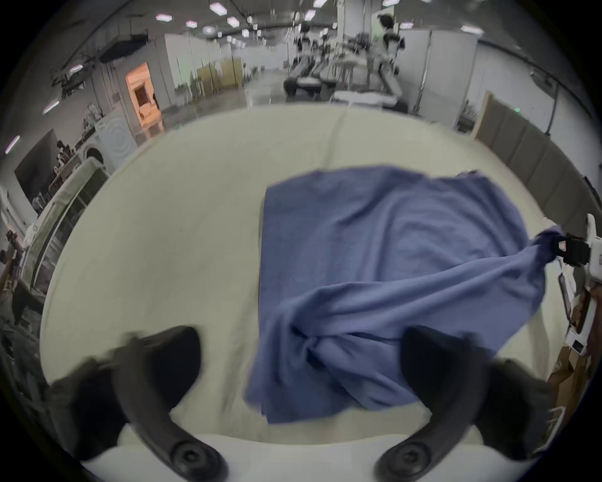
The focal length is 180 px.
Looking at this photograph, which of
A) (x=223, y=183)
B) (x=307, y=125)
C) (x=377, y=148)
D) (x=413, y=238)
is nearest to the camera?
(x=413, y=238)

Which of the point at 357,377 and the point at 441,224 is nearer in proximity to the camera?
the point at 357,377

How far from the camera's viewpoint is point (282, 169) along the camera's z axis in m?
0.304

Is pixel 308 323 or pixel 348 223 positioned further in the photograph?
pixel 348 223

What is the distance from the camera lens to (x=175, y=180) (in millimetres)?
318

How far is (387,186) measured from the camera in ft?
0.841

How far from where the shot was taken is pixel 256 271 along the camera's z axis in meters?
0.191

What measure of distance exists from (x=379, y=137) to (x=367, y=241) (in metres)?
0.380

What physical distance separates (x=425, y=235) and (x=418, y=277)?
0.261ft

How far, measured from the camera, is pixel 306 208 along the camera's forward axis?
23.4 cm

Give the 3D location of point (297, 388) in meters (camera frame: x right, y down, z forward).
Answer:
(-0.004, 0.125, 0.119)

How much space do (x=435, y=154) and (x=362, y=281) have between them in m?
0.492

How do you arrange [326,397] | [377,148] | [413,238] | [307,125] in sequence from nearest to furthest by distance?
1. [326,397]
2. [413,238]
3. [377,148]
4. [307,125]

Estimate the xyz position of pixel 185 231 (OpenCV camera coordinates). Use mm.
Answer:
(-172, -16, 229)

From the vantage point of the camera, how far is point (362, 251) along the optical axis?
197 mm

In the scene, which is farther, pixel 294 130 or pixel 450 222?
pixel 294 130

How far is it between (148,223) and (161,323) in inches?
7.79

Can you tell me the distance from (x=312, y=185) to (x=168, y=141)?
27.26 inches

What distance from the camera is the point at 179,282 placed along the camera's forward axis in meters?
0.181

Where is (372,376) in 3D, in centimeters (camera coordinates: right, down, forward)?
(6.1, 11.7, 11.8)

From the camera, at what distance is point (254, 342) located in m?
0.147

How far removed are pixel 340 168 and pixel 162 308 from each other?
328 mm

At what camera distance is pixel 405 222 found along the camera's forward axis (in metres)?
0.221
